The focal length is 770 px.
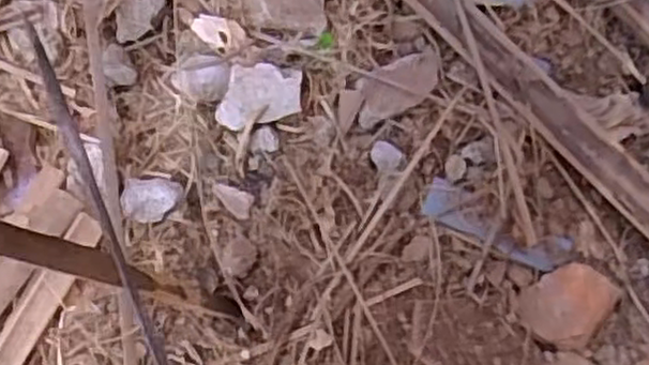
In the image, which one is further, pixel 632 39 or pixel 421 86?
pixel 632 39

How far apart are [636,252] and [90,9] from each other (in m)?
0.552

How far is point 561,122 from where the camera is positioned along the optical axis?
706 millimetres

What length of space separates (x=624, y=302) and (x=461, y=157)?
0.189 meters

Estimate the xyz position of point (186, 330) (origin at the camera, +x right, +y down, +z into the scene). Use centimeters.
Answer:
(-11.8, 12.7, 65.6)

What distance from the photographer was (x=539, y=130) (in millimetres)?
702

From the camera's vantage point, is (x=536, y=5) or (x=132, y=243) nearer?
(x=132, y=243)

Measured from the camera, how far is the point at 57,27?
0.719 metres

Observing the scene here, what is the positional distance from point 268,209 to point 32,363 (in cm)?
23.7

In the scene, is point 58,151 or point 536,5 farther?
point 536,5

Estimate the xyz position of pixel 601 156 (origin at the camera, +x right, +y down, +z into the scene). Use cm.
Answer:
(24.6, -2.3, 69.7)

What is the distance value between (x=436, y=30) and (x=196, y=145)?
0.248 meters

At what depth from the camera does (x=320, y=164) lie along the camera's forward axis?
2.336 feet

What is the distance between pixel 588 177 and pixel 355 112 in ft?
0.710

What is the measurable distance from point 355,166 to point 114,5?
0.281 meters

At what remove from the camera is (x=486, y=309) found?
0.671 metres

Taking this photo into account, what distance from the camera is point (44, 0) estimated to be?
72.0 cm

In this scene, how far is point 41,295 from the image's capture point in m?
0.619

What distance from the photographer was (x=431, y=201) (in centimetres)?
69.6

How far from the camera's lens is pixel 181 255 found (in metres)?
0.683

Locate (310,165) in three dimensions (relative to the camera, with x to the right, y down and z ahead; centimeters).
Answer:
(-1.4, -1.6, 71.3)
